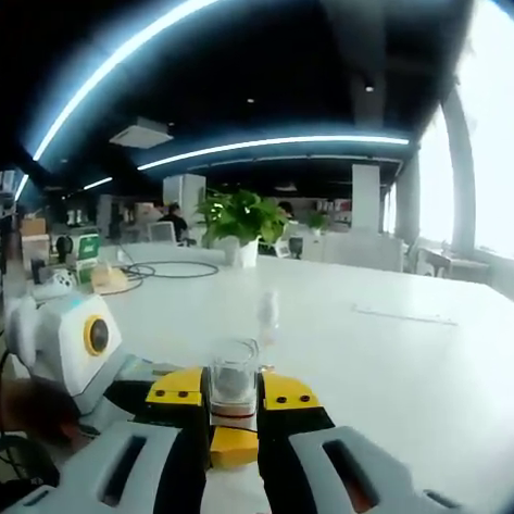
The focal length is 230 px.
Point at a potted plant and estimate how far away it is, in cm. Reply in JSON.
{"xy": [239, 216], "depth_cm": 84.3}
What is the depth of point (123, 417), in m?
0.107
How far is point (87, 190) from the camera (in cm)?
463.5
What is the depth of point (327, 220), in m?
5.088
